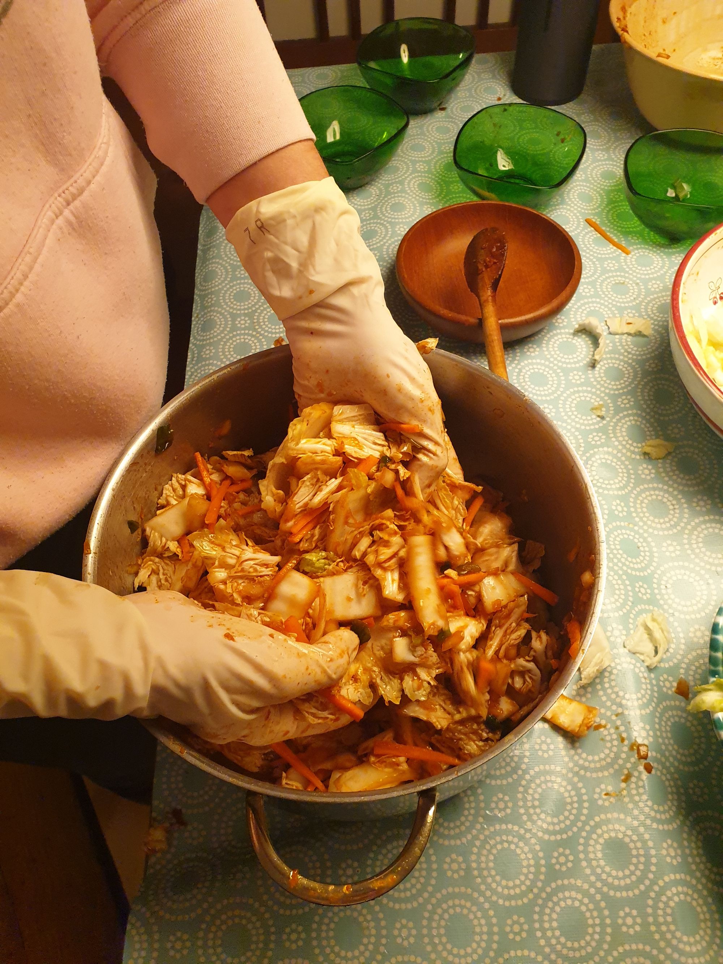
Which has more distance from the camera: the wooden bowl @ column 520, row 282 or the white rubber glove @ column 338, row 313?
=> wooden bowl
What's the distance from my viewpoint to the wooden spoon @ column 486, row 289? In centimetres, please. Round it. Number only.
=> 52
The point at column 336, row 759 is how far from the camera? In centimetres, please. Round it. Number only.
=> 40
